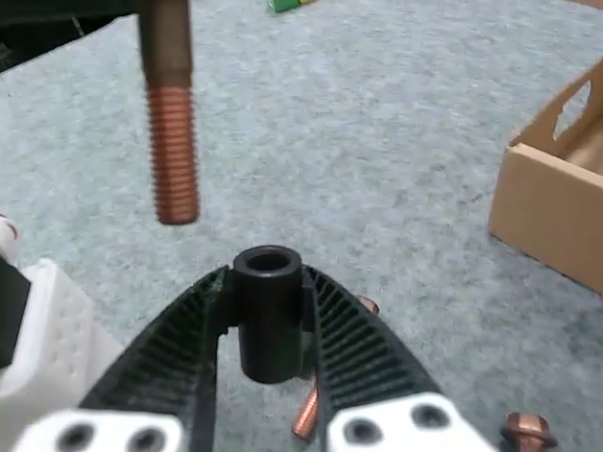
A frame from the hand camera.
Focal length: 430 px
the depth at the black cylindrical sleeve at pixel 269,321?
A: 8.4 cm B: 12.7 cm
B: 12.7 cm
Tell me which of the point at 589,56 and the point at 173,185 is more distant from the lens.
A: the point at 589,56 B: the point at 173,185
A: the point at 589,56
whether the point at 144,371 is farther from the viewer than the point at 571,123
A: Yes B: No
B: No
Find the distance between the point at 22,131 and the camera.
A: 25.4 cm B: 124.3 cm C: 43.1 cm D: 73.2 cm
C: 43.1 cm
What is the depth value of the point at 420,42?
A: 38.3 cm B: 25.7 cm C: 85.1 cm D: 57.1 cm
A: 38.3 cm
What distance separates the point at 493,19 from the camera?
A: 26.3 cm B: 38.1 cm C: 18.1 cm D: 55.4 cm
B: 38.1 cm
